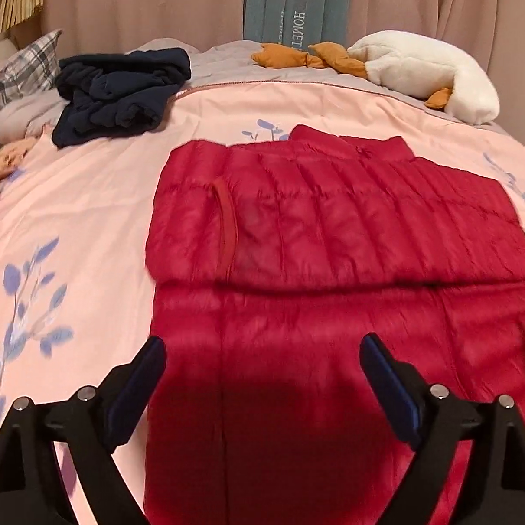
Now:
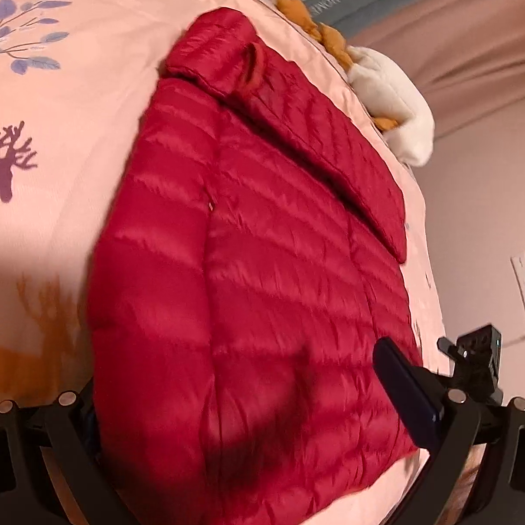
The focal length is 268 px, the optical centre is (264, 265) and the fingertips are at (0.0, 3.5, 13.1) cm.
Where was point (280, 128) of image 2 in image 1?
[285, 284]
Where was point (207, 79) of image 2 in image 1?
[185, 278]
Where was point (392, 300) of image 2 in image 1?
[524, 364]
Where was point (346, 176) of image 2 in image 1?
[408, 270]
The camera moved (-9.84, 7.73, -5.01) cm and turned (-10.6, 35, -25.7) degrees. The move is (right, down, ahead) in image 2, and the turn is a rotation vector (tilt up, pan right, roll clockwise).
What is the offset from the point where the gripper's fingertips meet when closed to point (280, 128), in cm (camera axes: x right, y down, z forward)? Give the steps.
Match in image 1: (285, 284)
Lens distortion: large, but it mostly cancels out here
Corrected for the turn = (285, 284) rotated by (10.6, -35, 25.7) degrees = (111, 200)
Shift in x = 111 - 280 = -169 px
Pixels from centre = 111 - 264 = -153 px
Depth = (focal length * move right - pixels from centre * move ahead) / shift = (268 * (-9.84) - (-153) * (-5.01)) / (-169) = (-2637.12 - 766.53) / (-169) = -3403.65 / (-169) = 20.1 cm
Right of the camera ~ 1.3 cm
Down from the camera ~ -11.3 cm
Offset = (right, down, depth) - fingertips = (1.3, -11.3, 20.1) - (0.0, 3.5, 13.1) = (1.3, -14.8, 7.0) cm
Would closing now pinch that exact spot? no
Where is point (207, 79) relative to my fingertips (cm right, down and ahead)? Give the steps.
Match in image 1: (185, 278)
Lens distortion: large, but it mostly cancels out here
Corrected for the turn = (185, 278) rotated by (10.6, -35, 25.7) degrees = (-52, 114)
Shift in x = -52 - 207 = -259 px
Pixels from centre = -52 - 264 = -316 px
Depth = (focal length * move right - pixels from centre * move ahead) / shift = (268 * (-9.84) - (-316) * (-5.01)) / (-259) = (-2637.12 - 1583.16) / (-259) = -4220.28 / (-259) = 16.3 cm
Right of the camera ~ -4.3 cm
Down from the camera ~ -14.0 cm
Offset = (right, down, depth) - fingertips = (-4.3, -14.0, 16.3) - (0.0, 3.5, 13.1) = (-4.3, -17.5, 3.2) cm
Would closing now pinch that exact spot? no
